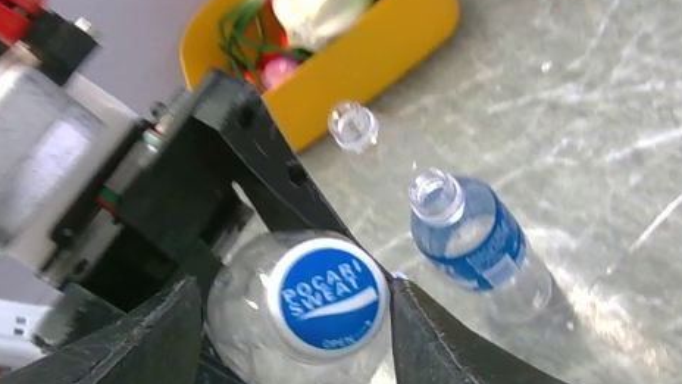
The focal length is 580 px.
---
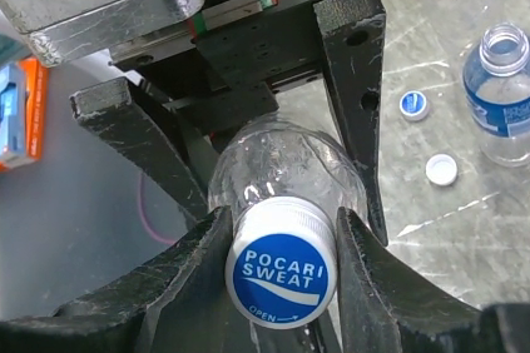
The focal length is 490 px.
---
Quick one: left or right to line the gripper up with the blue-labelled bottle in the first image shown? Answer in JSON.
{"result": "right"}
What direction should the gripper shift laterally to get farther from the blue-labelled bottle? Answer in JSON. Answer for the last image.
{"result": "left"}
